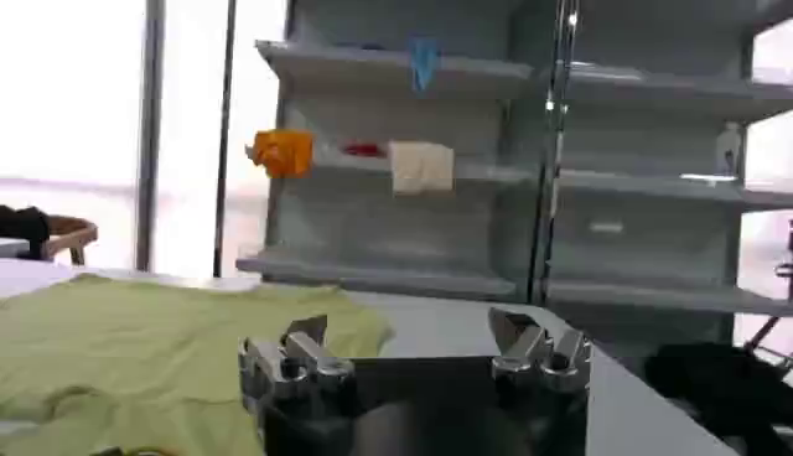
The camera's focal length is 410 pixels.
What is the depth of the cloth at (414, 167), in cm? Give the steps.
Actual span ≈ 19.1 cm
Endpoints: (392, 167), (452, 167)
Apparent span = 452 − 392 = 60 px
Depth = focal length × actual span / apparent span = 410 × 19.1 / 60 = 130.5 cm
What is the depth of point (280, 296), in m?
0.697
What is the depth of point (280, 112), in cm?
166.7
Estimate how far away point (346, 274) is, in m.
1.312
